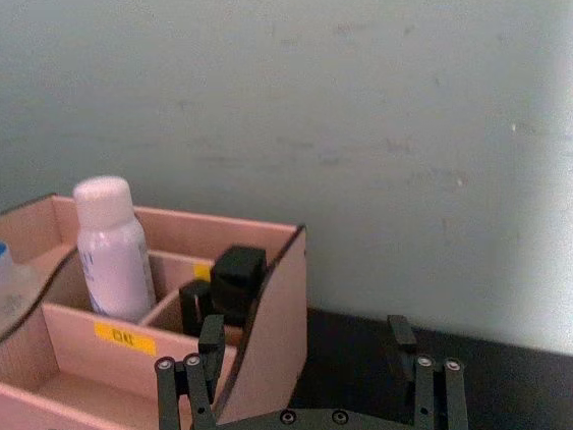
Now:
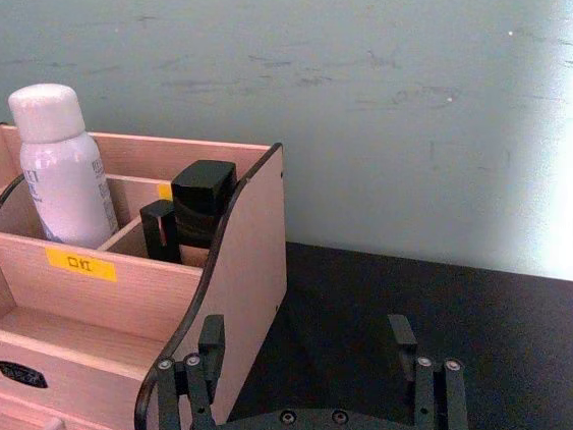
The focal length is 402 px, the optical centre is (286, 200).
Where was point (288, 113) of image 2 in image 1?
[310, 189]
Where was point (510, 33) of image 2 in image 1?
[513, 127]
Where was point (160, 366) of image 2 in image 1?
on the gripper
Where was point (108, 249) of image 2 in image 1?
[148, 323]
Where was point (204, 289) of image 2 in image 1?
[237, 370]
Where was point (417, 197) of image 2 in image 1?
[432, 269]
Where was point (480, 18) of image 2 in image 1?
[486, 114]
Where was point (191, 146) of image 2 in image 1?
[224, 224]
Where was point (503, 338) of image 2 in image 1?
[518, 417]
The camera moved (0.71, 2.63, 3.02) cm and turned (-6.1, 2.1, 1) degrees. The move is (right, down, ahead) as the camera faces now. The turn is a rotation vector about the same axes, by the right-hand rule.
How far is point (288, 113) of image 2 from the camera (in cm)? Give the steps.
In image 1: (310, 189)
Lens distortion: small
Corrected for the turn = (310, 189) rotated by (6.1, -2.1, -1) degrees = (295, 146)
Parallax in y = 146 - 113 = 33 px
Pixels from centre = 146 - 200 = -54 px
Depth = (focal length · move down - pixels from centre · move ahead) / parallax = (402 · 2.63 - (-54) · 3.02) / 33 = (1057.26 - (-163.08)) / 33 = 1220.34 / 33 = 37.0 cm
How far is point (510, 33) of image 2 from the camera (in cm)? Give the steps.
In image 1: (513, 127)
Lens distortion: small
Corrected for the turn = (513, 127) rotated by (6.1, -2.1, -1) degrees = (498, 80)
Parallax in y = 80 - 33 = 47 px
Pixels from centre = 80 - 200 = -120 px
Depth = (focal length · move down - pixels from centre · move ahead) / parallax = (402 · 2.63 - (-120) · 3.02) / 47 = (1057.26 - (-362.4)) / 47 = 1419.66 / 47 = 30.2 cm
